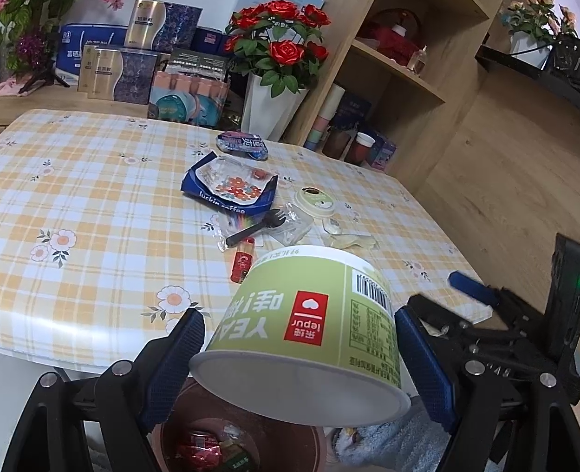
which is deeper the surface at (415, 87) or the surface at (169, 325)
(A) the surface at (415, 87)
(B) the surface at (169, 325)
(A) the surface at (415, 87)
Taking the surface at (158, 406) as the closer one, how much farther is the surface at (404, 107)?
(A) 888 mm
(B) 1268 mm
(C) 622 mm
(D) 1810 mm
(A) 888 mm
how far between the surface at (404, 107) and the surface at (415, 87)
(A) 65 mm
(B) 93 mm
(B) 93 mm
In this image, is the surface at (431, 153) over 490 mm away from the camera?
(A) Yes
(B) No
(A) Yes
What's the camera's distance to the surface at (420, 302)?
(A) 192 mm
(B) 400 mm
(A) 192 mm
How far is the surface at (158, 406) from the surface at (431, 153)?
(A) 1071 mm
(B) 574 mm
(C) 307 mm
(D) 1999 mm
(A) 1071 mm
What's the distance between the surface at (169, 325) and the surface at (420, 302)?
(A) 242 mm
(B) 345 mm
(A) 242 mm
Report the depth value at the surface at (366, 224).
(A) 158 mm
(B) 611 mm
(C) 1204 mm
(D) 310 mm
(B) 611 mm
